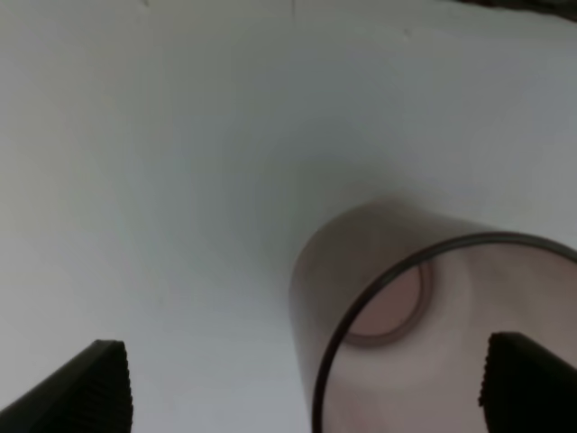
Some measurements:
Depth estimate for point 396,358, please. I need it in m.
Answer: 0.198 m
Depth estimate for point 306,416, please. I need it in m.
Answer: 0.195 m
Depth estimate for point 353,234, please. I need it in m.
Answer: 0.193 m
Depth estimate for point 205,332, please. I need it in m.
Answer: 0.189 m
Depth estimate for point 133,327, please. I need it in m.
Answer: 0.186 m
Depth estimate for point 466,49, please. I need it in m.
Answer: 0.194 m
